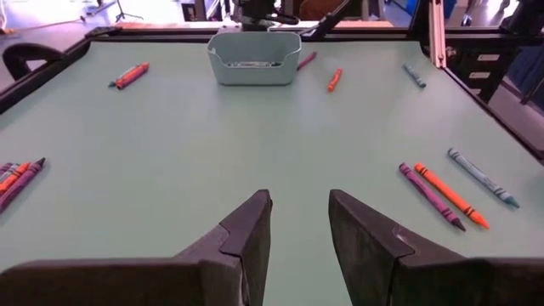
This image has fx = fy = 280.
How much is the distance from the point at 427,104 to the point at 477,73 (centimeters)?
32.0 cm.

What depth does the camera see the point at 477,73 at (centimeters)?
62.4 cm.

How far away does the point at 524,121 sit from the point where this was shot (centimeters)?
173.8 cm.

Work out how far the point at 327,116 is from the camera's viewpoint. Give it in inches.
15.9 in.

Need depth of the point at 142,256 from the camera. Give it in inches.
9.4 in.

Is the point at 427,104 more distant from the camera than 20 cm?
Yes.

